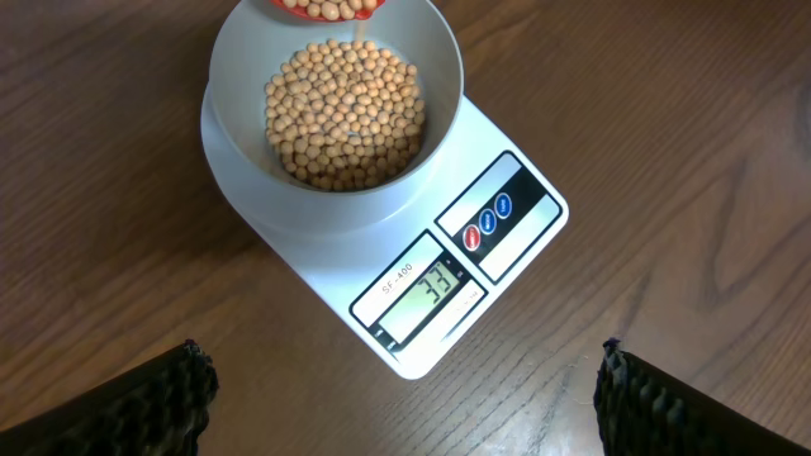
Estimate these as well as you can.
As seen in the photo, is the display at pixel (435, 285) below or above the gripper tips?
In the photo, the display at pixel (435, 285) is above the gripper tips.
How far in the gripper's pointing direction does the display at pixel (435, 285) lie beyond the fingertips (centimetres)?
13.7 cm or so.
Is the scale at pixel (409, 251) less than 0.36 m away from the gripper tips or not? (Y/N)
Y
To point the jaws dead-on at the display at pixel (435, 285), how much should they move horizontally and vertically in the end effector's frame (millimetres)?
Go 17 mm to the right and 68 mm down.
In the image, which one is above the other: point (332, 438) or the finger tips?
The finger tips appear above point (332, 438) in the image.
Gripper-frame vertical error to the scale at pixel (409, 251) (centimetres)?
The TCP, moving up or down in the tool frame to center on the scale at pixel (409, 251), needs to go 4.9 cm down.
